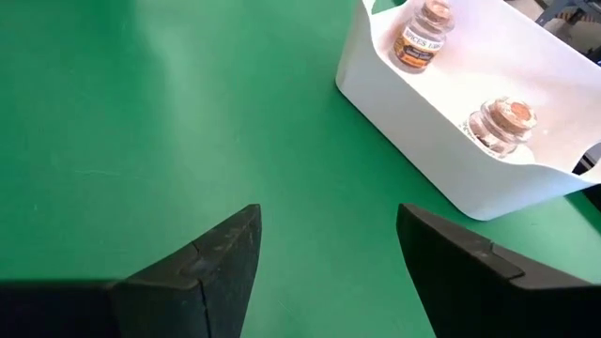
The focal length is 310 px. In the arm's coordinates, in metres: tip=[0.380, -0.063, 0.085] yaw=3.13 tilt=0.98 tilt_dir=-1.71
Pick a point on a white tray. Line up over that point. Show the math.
White tray: at (501, 57)
Going straight down, the gripper lands at: (290, 283)
Offset right in the image ~ 0.180 m
Offset up in the image ~ 0.194 m
Image right, in the arm's axes = (cos(yaw), sin(yaw)) = (cos(3.13), sin(3.13)) = (-1.000, 0.012)
Image up, in the arm's axes = (-sin(yaw), cos(yaw)) = (-0.012, -1.000)
Move = offset right * image right + offset up * image up = 0.180 * (-1.000, 0.012) + 0.194 * (-0.012, -1.000) = (-0.182, -0.192) m
Goal = tip + move = (0.380, -0.063) + (-0.182, -0.192) = (0.198, -0.255) m
Distance to move = sqrt((-0.182)**2 + (-0.192)**2) = 0.265 m
Lined up before the move (within 0.02 m)? 0.265 >= 0.02, so no
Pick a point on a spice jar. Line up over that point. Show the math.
Spice jar: at (423, 37)
Going straight down, the gripper lands at: (290, 283)
Offset right in the image ~ 0.109 m
Offset up in the image ~ 0.209 m
Image right, in the arm's axes = (cos(yaw), sin(yaw)) = (cos(3.13), sin(3.13)) = (-1.000, 0.012)
Image up, in the arm's axes = (-sin(yaw), cos(yaw)) = (-0.012, -1.000)
Move = offset right * image right + offset up * image up = 0.109 * (-1.000, 0.012) + 0.209 * (-0.012, -1.000) = (-0.112, -0.208) m
Goal = tip + move = (0.380, -0.063) + (-0.112, -0.208) = (0.268, -0.271) m
Distance to move = sqrt((-0.112)**2 + (-0.208)**2) = 0.236 m
Lined up before the move (within 0.02 m)? 0.236 >= 0.02, so no
